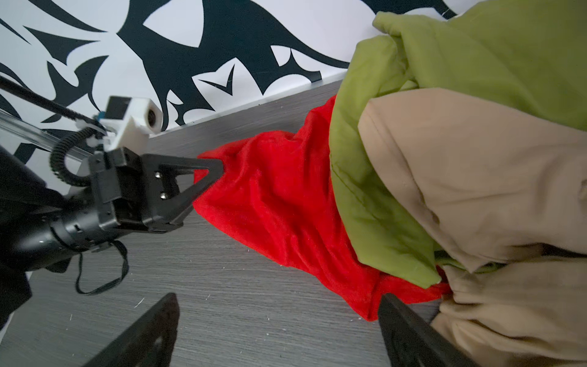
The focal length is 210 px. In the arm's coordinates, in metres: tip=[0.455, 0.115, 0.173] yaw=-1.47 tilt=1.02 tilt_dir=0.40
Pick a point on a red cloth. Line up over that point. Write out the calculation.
Red cloth: pixel (270, 204)
Going straight down, the gripper lands at: (342, 300)
Offset right in the picture ≈ -0.063 m
Offset up in the picture ≈ 0.098 m
Picture right, in the arm's axes = (cos(yaw), sin(yaw)) = (cos(-1.47), sin(-1.47)) = (0.101, -0.995)
Picture up, in the arm's axes = (-sin(yaw), cos(yaw)) = (0.995, 0.101)
Move = offset right × picture right + offset up × picture up = -0.063 × (0.101, -0.995) + 0.098 × (0.995, 0.101) = (0.091, 0.073) m
Goal = tip + move = (0.455, 0.115) + (0.091, 0.073) = (0.546, 0.188) m
Length of the move = √(0.091² + 0.073²) = 0.117 m
Lined up before the move (within 0.02 m)? 0.117 ≥ 0.02, so no
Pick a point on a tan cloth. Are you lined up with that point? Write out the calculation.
Tan cloth: pixel (494, 166)
Going straight down, the gripper lands at: (342, 300)
Offset right in the picture ≈ 0.125 m
Offset up in the picture ≈ 0.072 m
Picture right, in the arm's axes = (cos(yaw), sin(yaw)) = (cos(-1.47), sin(-1.47)) = (0.101, -0.995)
Picture up, in the arm's axes = (-sin(yaw), cos(yaw)) = (0.995, 0.101)
Move = offset right × picture right + offset up × picture up = 0.125 × (0.101, -0.995) + 0.072 × (0.995, 0.101) = (0.084, -0.117) m
Goal = tip + move = (0.455, 0.115) + (0.084, -0.117) = (0.539, -0.002) m
Length of the move = √(0.084² + (-0.117)²) = 0.144 m
Lined up (within 0.02 m)? 0.144 ≥ 0.02, so no
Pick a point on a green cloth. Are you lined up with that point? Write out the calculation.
Green cloth: pixel (506, 54)
Going straight down, the gripper lands at: (342, 300)
Offset right in the picture ≈ 0.183 m
Offset up in the picture ≈ 0.180 m
Picture right, in the arm's axes = (cos(yaw), sin(yaw)) = (cos(-1.47), sin(-1.47)) = (0.101, -0.995)
Picture up, in the arm's axes = (-sin(yaw), cos(yaw)) = (0.995, 0.101)
Move = offset right × picture right + offset up × picture up = 0.183 × (0.101, -0.995) + 0.180 × (0.995, 0.101) = (0.198, -0.164) m
Goal = tip + move = (0.455, 0.115) + (0.198, -0.164) = (0.653, -0.049) m
Length of the move = √(0.198² + (-0.164)²) = 0.257 m
Lined up (within 0.02 m)? 0.257 ≥ 0.02, so no
